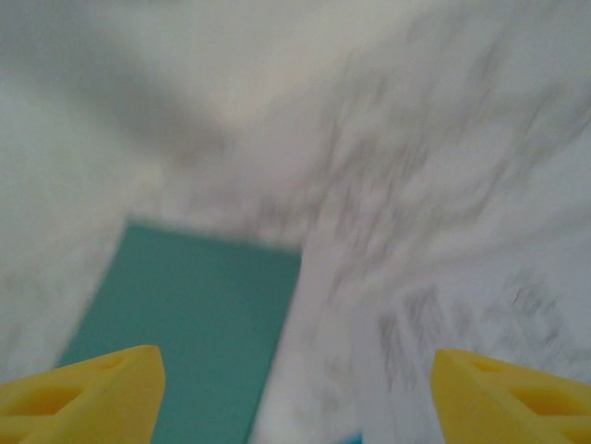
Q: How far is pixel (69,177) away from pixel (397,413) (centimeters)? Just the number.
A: 48.0
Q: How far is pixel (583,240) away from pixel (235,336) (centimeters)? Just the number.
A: 32.9
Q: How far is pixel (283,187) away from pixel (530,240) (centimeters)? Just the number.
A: 25.5
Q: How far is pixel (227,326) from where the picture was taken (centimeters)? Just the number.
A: 40.0
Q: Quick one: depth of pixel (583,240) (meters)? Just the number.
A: 0.283
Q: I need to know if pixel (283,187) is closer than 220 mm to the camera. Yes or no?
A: no
